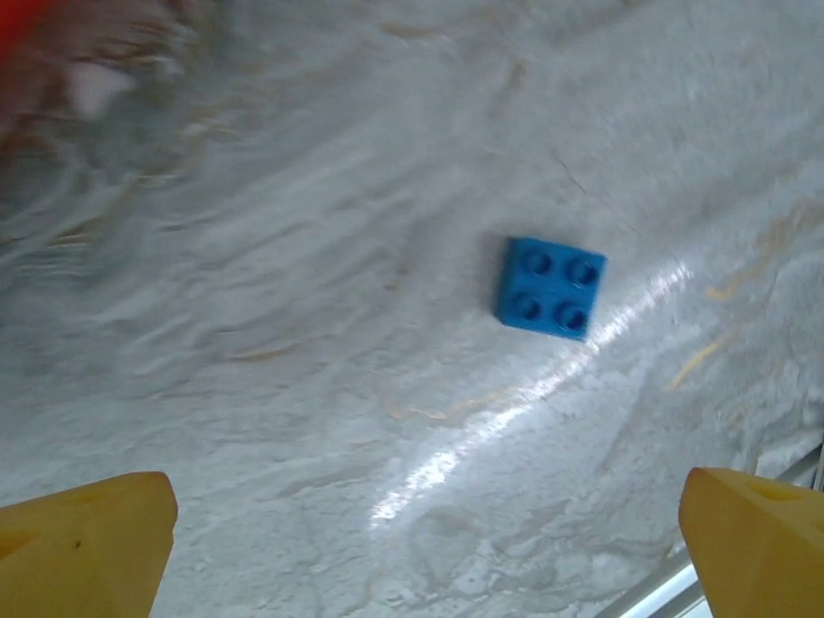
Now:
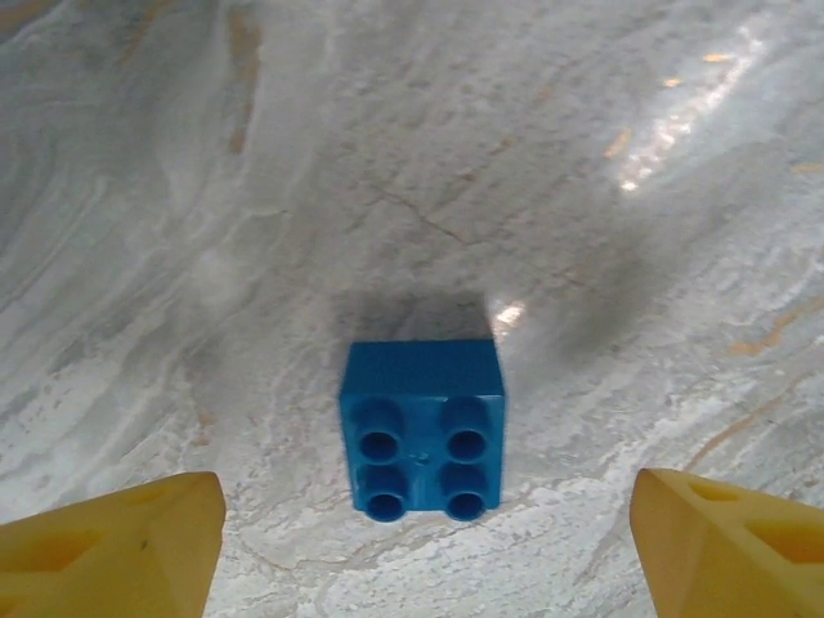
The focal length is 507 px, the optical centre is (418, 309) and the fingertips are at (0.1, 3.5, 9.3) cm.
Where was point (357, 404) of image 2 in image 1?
[525, 248]
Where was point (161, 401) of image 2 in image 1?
[381, 250]
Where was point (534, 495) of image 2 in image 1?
[585, 380]
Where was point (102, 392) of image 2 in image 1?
[348, 233]
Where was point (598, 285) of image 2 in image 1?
[644, 234]
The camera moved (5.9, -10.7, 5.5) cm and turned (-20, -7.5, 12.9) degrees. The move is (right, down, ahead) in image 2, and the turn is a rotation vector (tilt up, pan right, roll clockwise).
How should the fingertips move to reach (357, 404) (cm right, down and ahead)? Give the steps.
Match in image 1: (525, 248)
Lens distortion: small
Without the rotation = (525, 248) rotated by (20, 7.5, -12.9) degrees = (574, 11)
Shift in y = 11 - 404 = -393 px
Pixels from centre = 11 - 309 = -298 px
Depth = (focal length * move down - pixels from centre * move ahead) / shift = (507 * (-10.7) - (-298) * 5.5) / (-393) = (-5424.9 - (-1639)) / (-393) = -3785.9 / (-393) = 9.6 cm
Right of the camera = (x - centre x) * depth / focal length = (357 - 418) * 9.6 / 507 = -1.2 cm
Down from the camera = (y - centre y) * depth / focal length = (404 - 309) * 9.6 / 507 = 1.8 cm
From the fingertips = (right, down, depth) - fingertips = (-1.2, 1.8, 9.6) - (0.1, 3.5, 9.3) = (-1.3, -1.7, 0.3) cm
Would closing now pinch that exact spot? maybe
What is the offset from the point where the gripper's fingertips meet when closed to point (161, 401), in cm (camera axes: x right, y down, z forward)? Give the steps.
Match in image 1: (381, 250)
Lens distortion: small
Without the rotation = (381, 250) rotated by (20, 7.5, -12.9) degrees = (412, 60)
Shift in y = 60 - 401 = -341 px
Pixels from centre = 60 - 309 = -249 px
Depth = (focal length * move down - pixels from centre * move ahead) / shift = (507 * (-10.7) - (-249) * 5.5) / (-341) = (-5424.9 - (-1369.5)) / (-341) = -4055.4 / (-341) = 11.9 cm
Right of the camera = (x - centre x) * depth / focal length = (161 - 418) * 11.9 / 507 = -6.0 cm
Down from the camera = (y - centre y) * depth / focal length = (401 - 309) * 11.9 / 507 = 2.2 cm
From the fingertips = (right, down, depth) - fingertips = (-6.0, 2.2, 11.9) - (0.1, 3.5, 9.3) = (-6.1, -1.3, 2.6) cm
Would closing now pinch that exact spot? no
